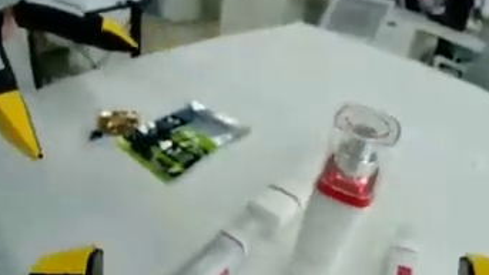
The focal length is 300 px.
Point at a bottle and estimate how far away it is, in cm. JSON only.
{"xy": [367, 131], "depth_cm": 16.4}
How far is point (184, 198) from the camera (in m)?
0.305
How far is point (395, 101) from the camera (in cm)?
63.1
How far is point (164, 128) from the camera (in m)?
0.406
